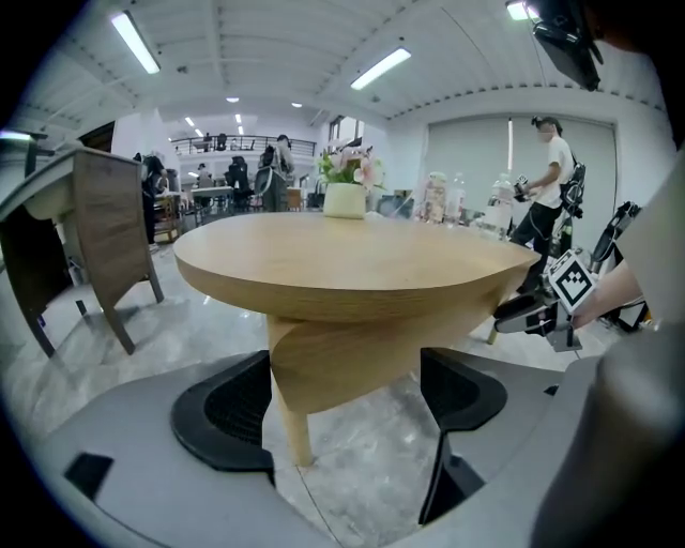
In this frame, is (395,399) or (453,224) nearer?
(395,399)

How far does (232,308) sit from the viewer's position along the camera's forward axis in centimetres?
68.3

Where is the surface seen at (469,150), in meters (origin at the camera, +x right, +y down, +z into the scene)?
(2.204, -2.189, 2.052)

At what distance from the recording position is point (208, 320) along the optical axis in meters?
0.583

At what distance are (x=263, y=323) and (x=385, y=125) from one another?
479.7 cm

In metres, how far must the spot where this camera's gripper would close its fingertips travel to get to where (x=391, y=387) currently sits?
0.449

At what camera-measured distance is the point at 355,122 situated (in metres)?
4.481

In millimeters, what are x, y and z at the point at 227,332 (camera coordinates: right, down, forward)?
(-477, 241, 548)

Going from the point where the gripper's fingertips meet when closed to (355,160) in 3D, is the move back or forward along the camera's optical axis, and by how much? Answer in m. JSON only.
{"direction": "forward", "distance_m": 0.198}

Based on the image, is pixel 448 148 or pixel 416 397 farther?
pixel 448 148

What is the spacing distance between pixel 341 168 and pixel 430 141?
3796 millimetres

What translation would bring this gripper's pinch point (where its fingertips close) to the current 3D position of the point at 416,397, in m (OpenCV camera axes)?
(0.202, 0.317, 0.277)

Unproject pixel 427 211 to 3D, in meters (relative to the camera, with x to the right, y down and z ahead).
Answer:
(0.279, -0.209, 0.499)

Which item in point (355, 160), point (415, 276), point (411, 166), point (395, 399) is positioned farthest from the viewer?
point (411, 166)

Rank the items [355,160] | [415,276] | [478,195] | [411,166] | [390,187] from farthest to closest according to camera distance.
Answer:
[390,187]
[411,166]
[478,195]
[355,160]
[415,276]

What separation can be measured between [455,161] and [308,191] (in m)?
6.580

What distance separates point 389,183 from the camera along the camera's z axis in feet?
11.757

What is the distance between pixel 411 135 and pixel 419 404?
4348 millimetres

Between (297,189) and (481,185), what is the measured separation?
326.6cm

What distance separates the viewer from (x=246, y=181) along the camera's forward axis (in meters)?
2.852

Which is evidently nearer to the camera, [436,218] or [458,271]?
[458,271]

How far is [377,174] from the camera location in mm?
291

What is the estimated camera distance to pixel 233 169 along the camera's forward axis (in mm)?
2609

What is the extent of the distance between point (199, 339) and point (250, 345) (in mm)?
229

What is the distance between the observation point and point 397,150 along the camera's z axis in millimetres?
3173

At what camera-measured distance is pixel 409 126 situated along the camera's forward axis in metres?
2.738

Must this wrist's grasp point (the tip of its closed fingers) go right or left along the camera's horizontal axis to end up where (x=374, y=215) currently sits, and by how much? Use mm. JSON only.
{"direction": "right", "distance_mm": 86}
